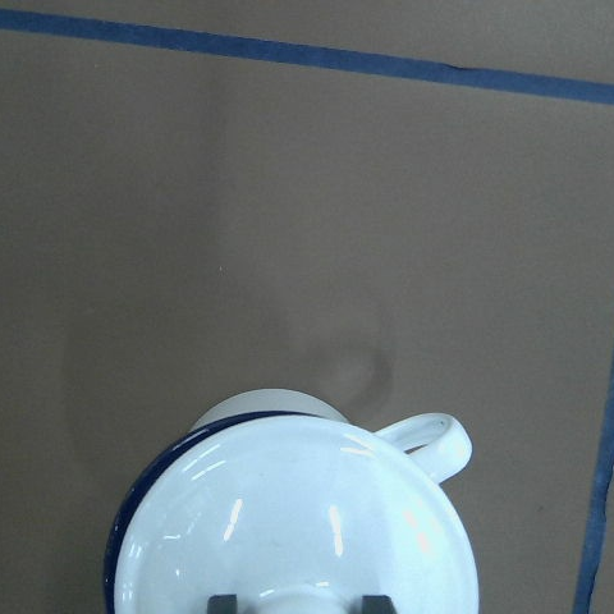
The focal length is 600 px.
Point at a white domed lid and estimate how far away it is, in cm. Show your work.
Pixel: (282, 508)
Edges: (133, 514), (456, 514)
Size in the image = 456 - 133 = 323 px
Actual size ≈ 9.1 cm
Depth = focal length · actual size / size in the image = 600 · 9.1 / 323 = 16.9 cm
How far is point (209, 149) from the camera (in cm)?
28.8
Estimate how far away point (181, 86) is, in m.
0.288
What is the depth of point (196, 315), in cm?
29.0
